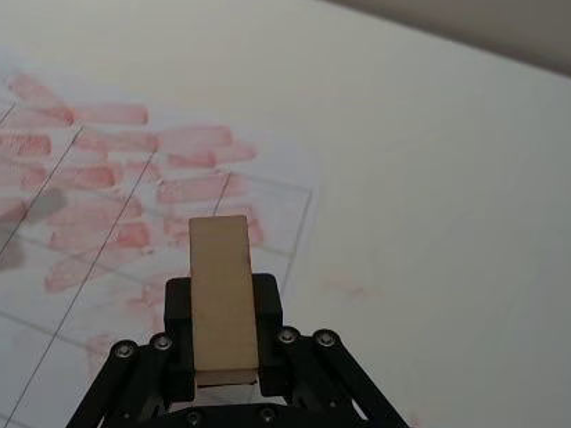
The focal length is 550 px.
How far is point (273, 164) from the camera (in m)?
0.29
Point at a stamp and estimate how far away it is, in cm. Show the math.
Position in the image: (222, 292)
Opposite edges: (218, 216), (227, 385)
Span in pixels = √((227 - 218)² + (385 - 216)²) = 169 px
Physical span ≈ 4.8 cm
Distance from the camera = focal length × physical span / span in pixels = 550 × 4.8 / 169 = 15.6 cm
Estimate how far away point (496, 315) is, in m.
0.25
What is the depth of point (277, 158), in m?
0.29
